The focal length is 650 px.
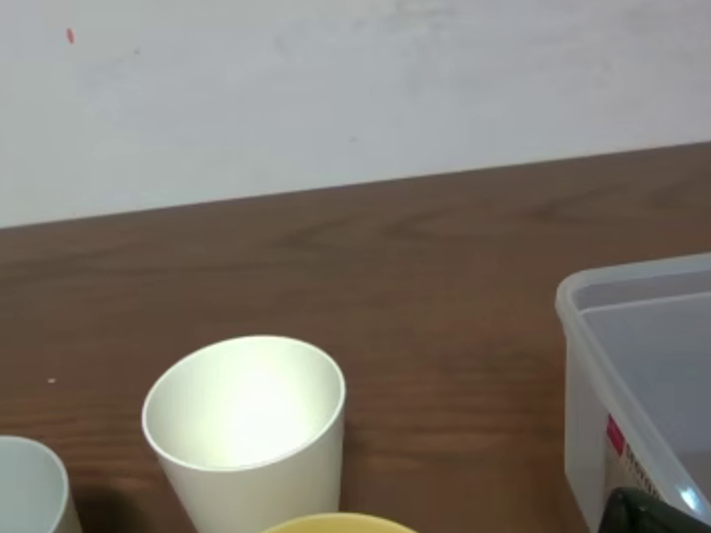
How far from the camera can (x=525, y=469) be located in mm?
313

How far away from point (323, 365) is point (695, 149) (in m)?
0.486

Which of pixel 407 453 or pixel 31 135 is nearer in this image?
pixel 407 453

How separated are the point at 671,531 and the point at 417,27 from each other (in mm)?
510

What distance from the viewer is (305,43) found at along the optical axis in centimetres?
53.8

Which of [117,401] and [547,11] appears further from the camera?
[547,11]

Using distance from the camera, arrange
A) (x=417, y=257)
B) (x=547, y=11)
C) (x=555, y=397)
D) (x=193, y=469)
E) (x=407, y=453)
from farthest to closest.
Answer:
(x=547, y=11) → (x=417, y=257) → (x=555, y=397) → (x=407, y=453) → (x=193, y=469)

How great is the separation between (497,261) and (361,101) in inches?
7.47

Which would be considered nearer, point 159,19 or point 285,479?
point 285,479

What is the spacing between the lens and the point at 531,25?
1.798ft

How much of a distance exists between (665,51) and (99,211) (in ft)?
1.676

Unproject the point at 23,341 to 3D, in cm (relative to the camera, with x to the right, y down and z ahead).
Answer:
(-23.7, 5.3, 43.7)

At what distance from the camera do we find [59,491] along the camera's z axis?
22.1 centimetres

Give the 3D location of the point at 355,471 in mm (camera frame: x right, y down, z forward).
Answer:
(-1, 101, 318)

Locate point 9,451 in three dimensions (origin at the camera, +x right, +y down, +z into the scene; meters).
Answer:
(-0.131, 0.070, 0.229)

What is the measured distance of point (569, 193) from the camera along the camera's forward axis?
22.04 inches

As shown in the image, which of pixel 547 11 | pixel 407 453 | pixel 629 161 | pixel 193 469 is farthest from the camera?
pixel 629 161

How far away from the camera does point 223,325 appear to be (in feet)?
1.430

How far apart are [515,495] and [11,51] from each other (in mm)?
513

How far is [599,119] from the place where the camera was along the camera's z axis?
0.593 meters

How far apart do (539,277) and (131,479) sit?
0.292 meters

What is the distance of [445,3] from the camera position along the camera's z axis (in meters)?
0.533

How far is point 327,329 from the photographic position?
16.64 inches
